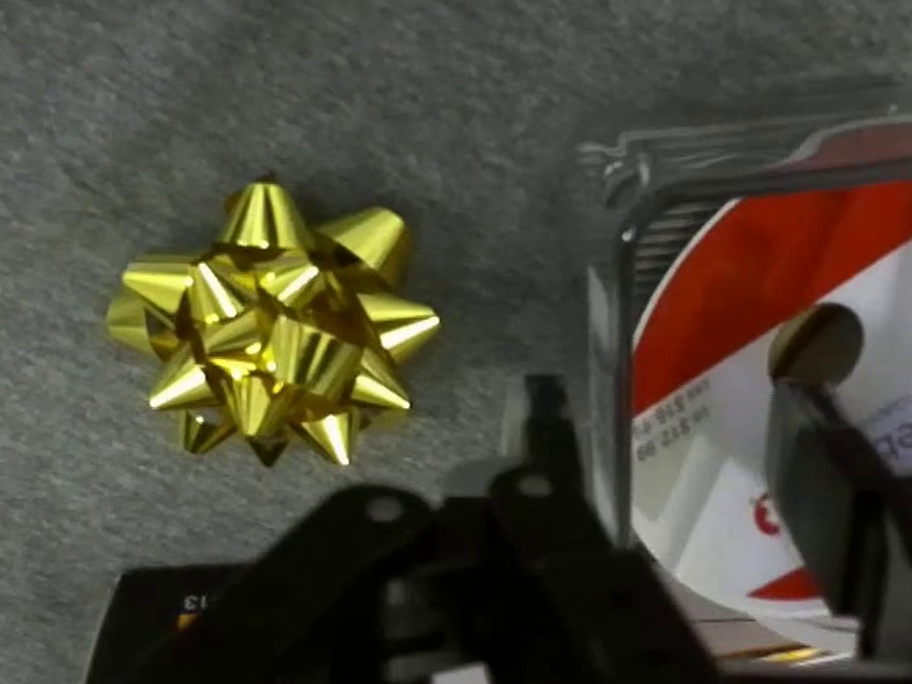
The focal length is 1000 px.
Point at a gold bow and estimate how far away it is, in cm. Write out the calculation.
Pixel: (277, 326)
Edge pixels: (167, 411), (409, 250)
Size in pixels = √((409 - 167)² + (411 - 250)²) = 291 px
Real size ≈ 6.4 cm
Distance from the camera = focal length · real size / size in pixels = 1000 · 6.4 / 291 = 22.0 cm
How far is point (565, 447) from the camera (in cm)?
14.1
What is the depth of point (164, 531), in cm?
26.2
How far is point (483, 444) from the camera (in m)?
0.262
